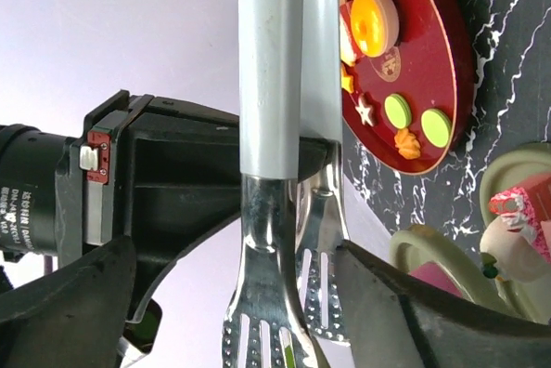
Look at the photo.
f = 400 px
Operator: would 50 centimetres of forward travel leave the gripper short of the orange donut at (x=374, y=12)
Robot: no
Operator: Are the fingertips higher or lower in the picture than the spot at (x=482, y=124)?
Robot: lower
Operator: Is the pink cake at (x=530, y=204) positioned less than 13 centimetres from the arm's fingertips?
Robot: no
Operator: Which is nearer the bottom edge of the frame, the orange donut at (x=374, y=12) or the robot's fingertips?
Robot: the robot's fingertips
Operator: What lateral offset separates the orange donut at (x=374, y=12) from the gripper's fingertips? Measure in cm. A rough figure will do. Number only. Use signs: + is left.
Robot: -14
